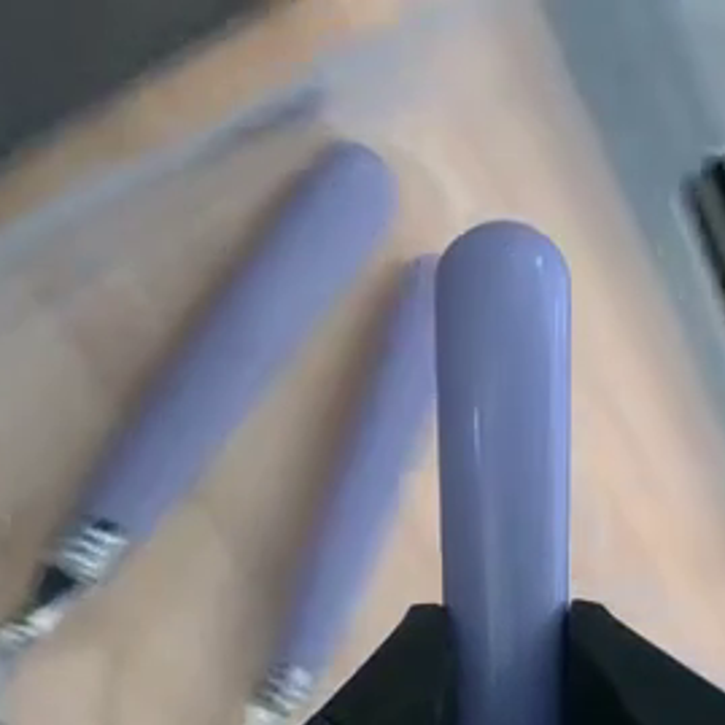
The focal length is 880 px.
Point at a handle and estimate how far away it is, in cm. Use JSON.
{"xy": [313, 251], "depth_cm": 16.2}
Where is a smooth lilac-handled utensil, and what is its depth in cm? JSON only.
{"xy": [505, 268], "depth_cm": 9.5}
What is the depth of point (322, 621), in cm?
16.7
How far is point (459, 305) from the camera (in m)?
0.096
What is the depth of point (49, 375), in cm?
14.1
